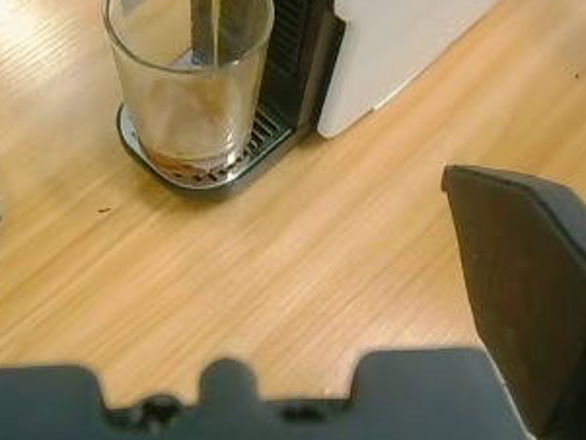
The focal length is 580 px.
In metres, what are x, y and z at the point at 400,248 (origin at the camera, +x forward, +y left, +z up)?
(0.332, -0.059, -0.016)

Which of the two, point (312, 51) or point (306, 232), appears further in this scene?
point (306, 232)

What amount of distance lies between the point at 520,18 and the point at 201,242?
28.0 centimetres

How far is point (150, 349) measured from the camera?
28.4 centimetres

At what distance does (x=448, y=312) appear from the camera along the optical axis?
31.7cm

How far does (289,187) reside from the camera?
33.9cm

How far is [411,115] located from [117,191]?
0.616ft

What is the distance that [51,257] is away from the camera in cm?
29.8

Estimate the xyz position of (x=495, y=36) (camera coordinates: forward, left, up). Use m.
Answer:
(0.418, -0.135, 0.124)

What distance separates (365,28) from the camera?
27.4 centimetres

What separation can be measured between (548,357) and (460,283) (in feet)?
0.797

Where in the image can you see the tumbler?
(189, 59)

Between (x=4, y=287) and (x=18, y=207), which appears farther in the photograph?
(x=18, y=207)

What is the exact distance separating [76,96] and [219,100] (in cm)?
13.7

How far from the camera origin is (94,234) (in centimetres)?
30.8

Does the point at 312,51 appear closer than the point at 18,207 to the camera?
Yes

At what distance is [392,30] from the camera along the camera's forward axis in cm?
30.4

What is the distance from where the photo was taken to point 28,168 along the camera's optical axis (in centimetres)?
32.1
